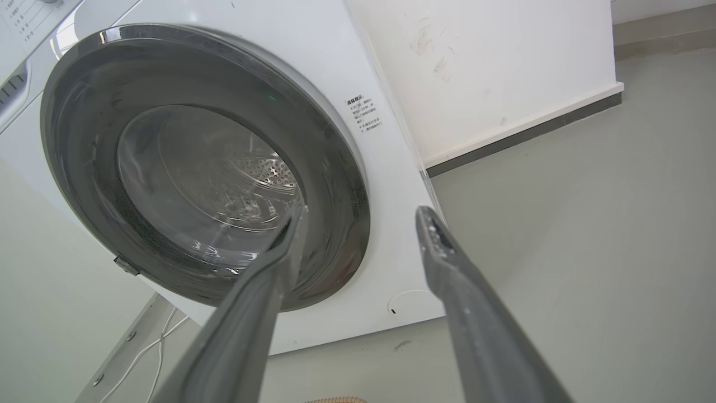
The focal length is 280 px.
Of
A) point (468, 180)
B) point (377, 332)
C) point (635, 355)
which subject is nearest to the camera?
point (635, 355)

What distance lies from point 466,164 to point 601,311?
0.666 metres

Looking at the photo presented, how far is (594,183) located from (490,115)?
38.4 centimetres

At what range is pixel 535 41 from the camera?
0.824 m

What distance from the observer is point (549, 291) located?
585 mm

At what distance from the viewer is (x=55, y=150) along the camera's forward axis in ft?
1.244

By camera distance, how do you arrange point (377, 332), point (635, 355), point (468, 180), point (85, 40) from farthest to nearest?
point (468, 180)
point (377, 332)
point (635, 355)
point (85, 40)

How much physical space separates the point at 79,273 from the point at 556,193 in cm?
181.5

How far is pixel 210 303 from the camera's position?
565mm

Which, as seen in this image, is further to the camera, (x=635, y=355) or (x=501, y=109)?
(x=501, y=109)

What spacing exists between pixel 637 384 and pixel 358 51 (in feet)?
2.132

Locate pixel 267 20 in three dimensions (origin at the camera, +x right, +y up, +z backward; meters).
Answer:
(-0.098, 0.199, -0.305)

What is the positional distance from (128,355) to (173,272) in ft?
3.487

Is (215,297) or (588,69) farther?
(588,69)

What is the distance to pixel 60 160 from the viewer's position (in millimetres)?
390

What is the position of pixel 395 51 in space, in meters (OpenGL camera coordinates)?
(0.127, 0.470, -0.876)

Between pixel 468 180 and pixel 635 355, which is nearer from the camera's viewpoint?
pixel 635 355

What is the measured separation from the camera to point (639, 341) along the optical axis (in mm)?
447

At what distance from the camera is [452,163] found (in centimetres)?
108.5

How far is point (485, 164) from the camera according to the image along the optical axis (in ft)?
3.360

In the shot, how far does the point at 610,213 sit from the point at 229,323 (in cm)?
86.7

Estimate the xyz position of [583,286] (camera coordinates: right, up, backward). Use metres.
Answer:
(0.473, -0.183, -0.560)

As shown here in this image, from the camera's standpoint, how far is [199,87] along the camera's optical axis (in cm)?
32.3
